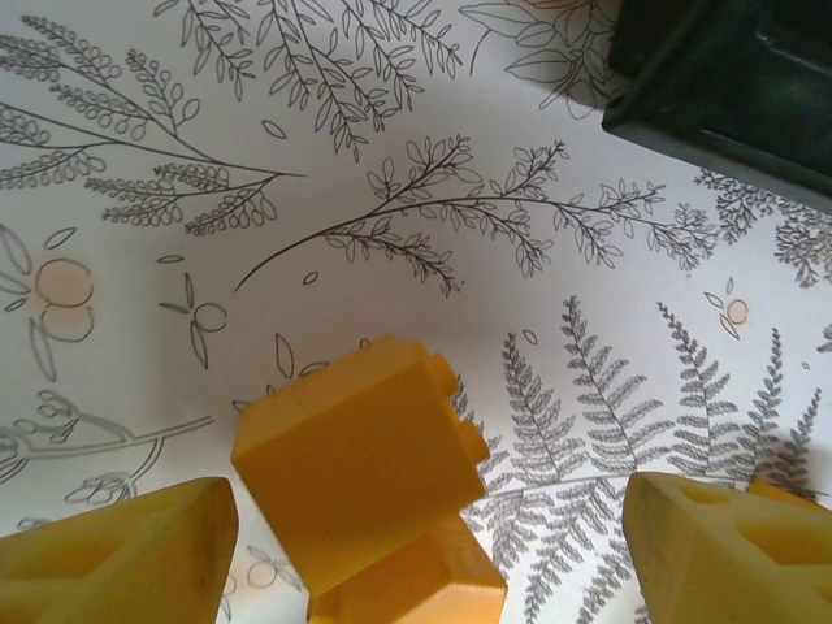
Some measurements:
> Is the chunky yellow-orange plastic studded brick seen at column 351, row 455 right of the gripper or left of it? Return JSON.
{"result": "left"}
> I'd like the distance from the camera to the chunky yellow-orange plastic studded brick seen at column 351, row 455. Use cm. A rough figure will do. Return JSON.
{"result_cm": 9}
